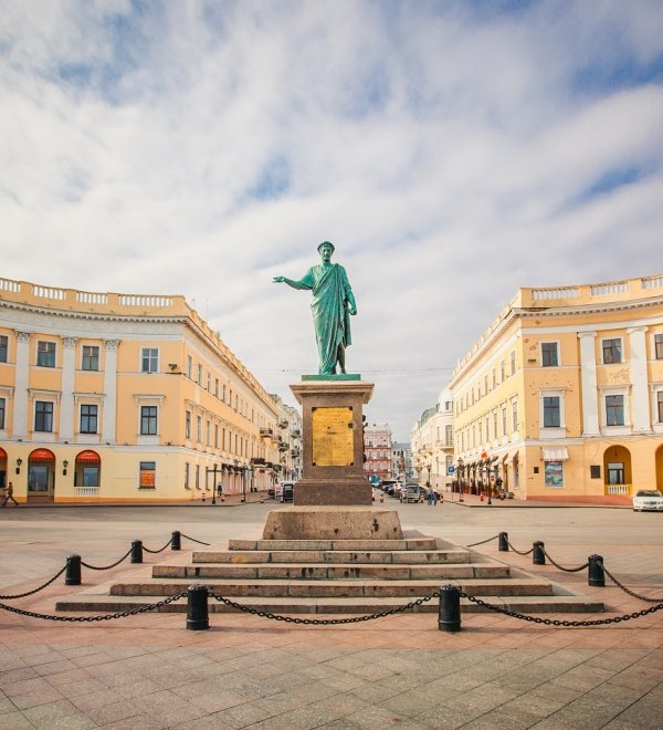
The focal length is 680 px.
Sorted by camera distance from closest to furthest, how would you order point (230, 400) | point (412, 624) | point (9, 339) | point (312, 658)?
point (312, 658) → point (412, 624) → point (9, 339) → point (230, 400)

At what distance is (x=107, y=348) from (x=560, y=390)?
91.6 ft

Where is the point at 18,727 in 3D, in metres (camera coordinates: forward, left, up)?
(4.95, 2.29, -2.65)

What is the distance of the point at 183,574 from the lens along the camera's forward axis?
9711mm

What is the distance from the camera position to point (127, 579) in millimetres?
9461

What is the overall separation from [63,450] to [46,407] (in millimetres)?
2757

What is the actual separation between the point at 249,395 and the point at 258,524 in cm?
4723

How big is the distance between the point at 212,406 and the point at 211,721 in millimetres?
47368

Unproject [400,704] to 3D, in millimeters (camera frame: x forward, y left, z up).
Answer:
(5441, -556, -2725)

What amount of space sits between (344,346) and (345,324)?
1.43 ft

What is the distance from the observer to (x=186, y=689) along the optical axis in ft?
18.8

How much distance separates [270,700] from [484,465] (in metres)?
48.4

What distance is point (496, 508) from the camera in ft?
121

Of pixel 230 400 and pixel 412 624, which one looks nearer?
pixel 412 624

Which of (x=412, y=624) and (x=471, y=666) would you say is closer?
(x=471, y=666)

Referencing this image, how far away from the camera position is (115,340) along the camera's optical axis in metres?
42.0

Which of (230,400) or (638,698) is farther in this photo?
(230,400)

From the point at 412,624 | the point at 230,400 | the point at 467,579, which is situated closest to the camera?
the point at 412,624

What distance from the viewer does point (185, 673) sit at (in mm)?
6195

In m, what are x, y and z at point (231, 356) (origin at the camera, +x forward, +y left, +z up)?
(59.97, 8.87, 0.73)

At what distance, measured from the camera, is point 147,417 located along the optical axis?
42.0 m

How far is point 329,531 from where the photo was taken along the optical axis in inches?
416

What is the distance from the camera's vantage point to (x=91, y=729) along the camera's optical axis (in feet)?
16.2
